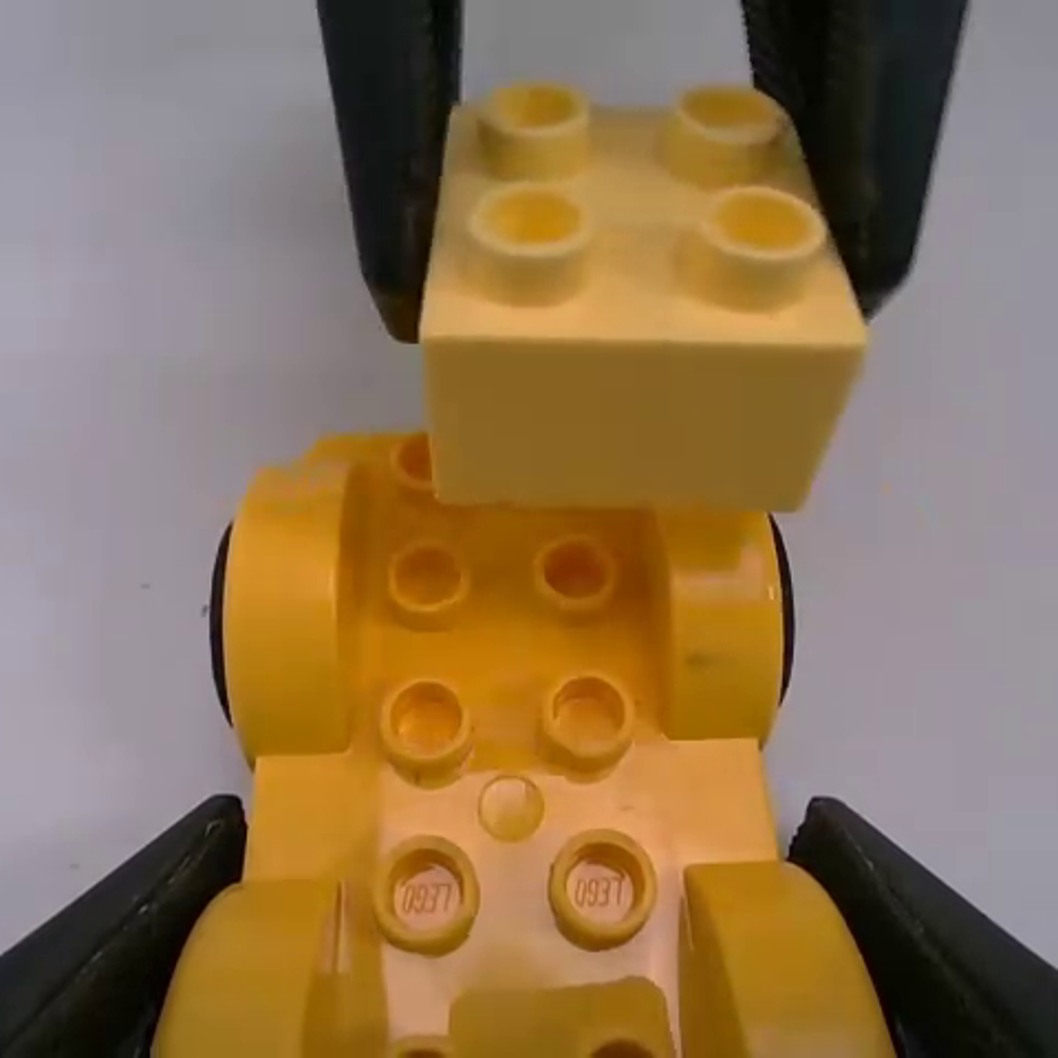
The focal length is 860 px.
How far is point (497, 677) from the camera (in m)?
0.091
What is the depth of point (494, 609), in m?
0.094
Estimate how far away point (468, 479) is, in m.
0.073
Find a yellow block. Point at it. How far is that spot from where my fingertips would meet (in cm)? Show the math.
Where the fingertips would meet: at (517, 849), depth ≈ 9.5 cm
Yellow block: at (642, 329), depth ≈ 6.2 cm
Forward = object depth - fingertip depth = 6.2 - 9.5 = -3.3 cm
Right of the fingertips ≈ 0.9 cm
Down from the fingertips ≈ -4.9 cm
Straight-line distance = sqrt(forward^2 + right^2 + down^2) = sqrt((-3.3)^2 + 0.9^2 + (-4.9)^2) = 6.0 cm
